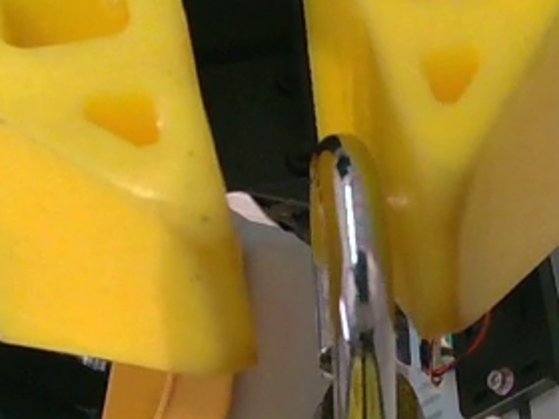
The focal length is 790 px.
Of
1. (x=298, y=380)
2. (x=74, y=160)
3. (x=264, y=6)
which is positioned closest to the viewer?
(x=74, y=160)

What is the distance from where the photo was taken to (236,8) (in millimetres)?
127

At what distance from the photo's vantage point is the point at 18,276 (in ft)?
0.23

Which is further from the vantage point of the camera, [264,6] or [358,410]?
[264,6]

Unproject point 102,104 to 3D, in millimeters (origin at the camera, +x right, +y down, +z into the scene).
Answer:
(-13, -8, 60)

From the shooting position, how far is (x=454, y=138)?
0.186 feet

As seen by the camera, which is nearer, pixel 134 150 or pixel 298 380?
pixel 134 150

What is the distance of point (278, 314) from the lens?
0.66 m

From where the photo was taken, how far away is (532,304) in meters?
0.38

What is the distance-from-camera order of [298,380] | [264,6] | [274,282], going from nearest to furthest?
1. [264,6]
2. [298,380]
3. [274,282]

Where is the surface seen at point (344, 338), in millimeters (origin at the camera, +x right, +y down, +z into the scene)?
(5, 10, 60)

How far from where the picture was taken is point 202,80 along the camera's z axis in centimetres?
13.1

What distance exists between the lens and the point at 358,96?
0.07m

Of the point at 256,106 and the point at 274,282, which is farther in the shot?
the point at 274,282

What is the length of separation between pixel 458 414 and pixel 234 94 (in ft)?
1.07

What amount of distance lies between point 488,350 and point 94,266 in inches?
14.32

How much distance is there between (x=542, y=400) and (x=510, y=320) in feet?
0.15

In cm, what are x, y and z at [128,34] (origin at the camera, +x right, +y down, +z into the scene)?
(-1.2, -1.4, 6.5)

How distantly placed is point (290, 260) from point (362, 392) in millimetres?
622

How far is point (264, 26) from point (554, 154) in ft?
0.23

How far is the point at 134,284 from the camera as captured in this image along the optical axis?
0.194 ft

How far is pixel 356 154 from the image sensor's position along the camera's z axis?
0.07 m
